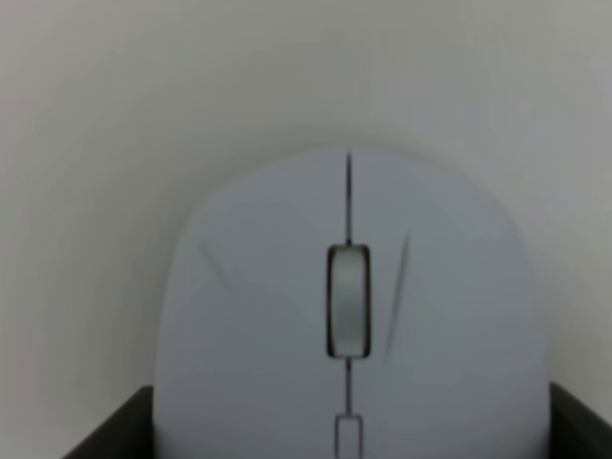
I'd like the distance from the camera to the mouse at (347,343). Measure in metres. 0.089 m
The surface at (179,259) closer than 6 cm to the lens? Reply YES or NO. NO
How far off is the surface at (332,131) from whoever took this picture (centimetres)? 10.8 cm
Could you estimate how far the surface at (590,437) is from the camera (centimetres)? 8.5 cm
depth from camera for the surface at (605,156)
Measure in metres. 0.105 m
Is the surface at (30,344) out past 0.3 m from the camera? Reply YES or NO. NO
